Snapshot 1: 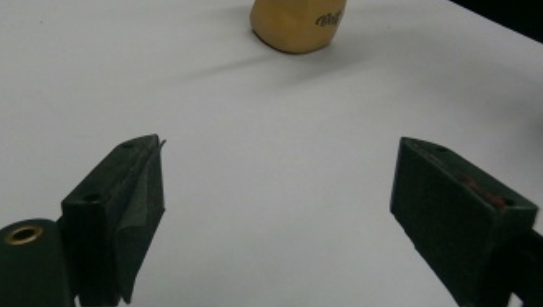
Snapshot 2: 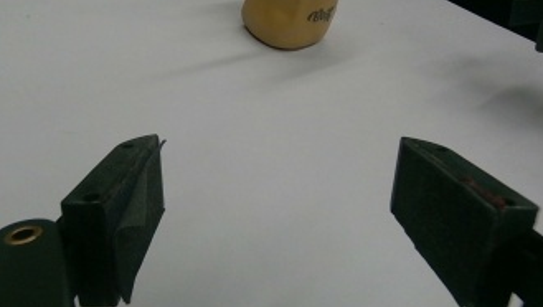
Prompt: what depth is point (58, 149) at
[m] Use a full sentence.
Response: Point (58, 149) lies at roughly 0.183 m from the camera.

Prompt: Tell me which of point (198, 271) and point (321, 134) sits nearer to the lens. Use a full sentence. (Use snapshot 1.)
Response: Looking at point (198, 271) and point (321, 134), what sits nearer the lens is point (198, 271).

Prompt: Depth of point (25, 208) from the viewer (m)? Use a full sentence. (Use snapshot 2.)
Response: As far as I can tell, point (25, 208) is 0.156 m from the camera.

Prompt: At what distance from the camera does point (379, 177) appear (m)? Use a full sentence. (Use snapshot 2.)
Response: Along the camera's viewing axis, point (379, 177) is 0.233 m out.

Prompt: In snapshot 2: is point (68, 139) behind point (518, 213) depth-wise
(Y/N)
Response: Y

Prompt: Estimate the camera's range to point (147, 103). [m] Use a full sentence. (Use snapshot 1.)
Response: The distance between the camera and point (147, 103) comes out to 0.231 m.

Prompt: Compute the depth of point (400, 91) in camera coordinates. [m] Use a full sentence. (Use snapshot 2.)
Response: Along the camera's viewing axis, point (400, 91) is 0.317 m out.

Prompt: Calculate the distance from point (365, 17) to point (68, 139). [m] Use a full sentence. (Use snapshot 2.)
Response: Measured in 3D, the distance from point (365, 17) to point (68, 139) is 0.352 m.

